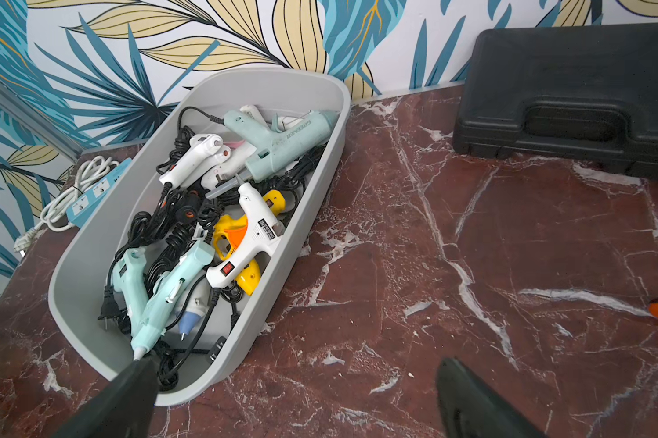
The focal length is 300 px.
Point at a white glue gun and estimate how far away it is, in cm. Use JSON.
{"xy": [208, 152], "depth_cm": 46.0}
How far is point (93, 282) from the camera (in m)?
0.467
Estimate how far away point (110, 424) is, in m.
0.074
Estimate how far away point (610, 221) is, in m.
0.329
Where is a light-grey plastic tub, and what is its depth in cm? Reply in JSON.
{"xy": [290, 92], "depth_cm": 52.1}
